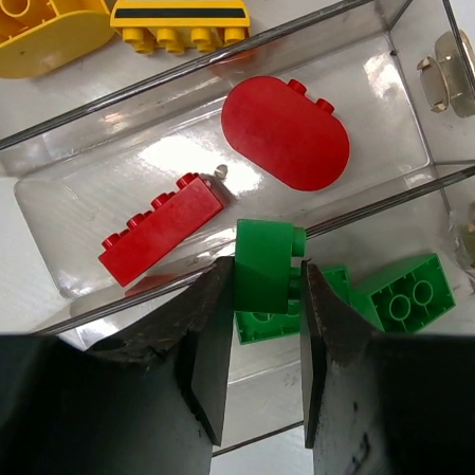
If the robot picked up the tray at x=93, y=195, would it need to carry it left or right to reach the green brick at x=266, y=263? Right
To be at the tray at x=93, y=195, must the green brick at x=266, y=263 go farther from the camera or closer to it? Farther
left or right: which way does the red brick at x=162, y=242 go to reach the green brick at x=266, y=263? Right
